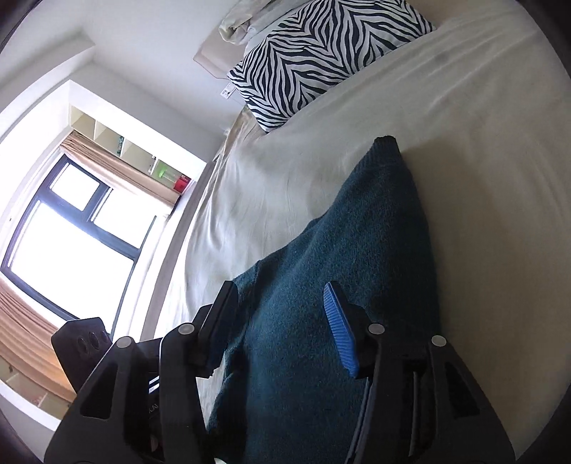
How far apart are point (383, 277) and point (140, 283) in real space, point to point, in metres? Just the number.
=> 2.212
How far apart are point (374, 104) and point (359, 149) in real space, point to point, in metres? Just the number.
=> 0.096
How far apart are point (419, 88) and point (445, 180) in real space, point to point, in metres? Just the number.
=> 0.164
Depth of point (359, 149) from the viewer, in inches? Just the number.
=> 9.7
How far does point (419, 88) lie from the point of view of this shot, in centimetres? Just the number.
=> 20.1
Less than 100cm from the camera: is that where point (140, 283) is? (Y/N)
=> N
